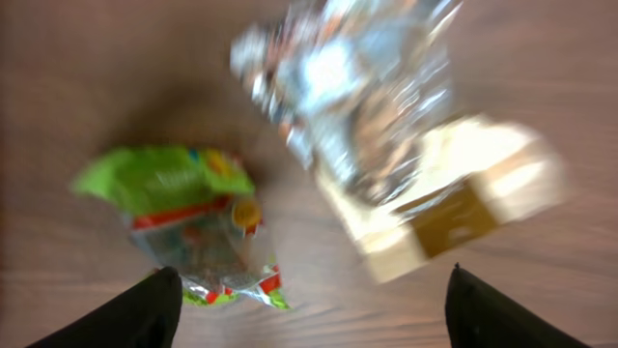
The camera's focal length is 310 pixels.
The true width of the green packet at pixel x=153, y=180 is 4.2 cm.
In camera coordinates, the green packet at pixel x=153, y=180 has a depth of 19.8 cm.
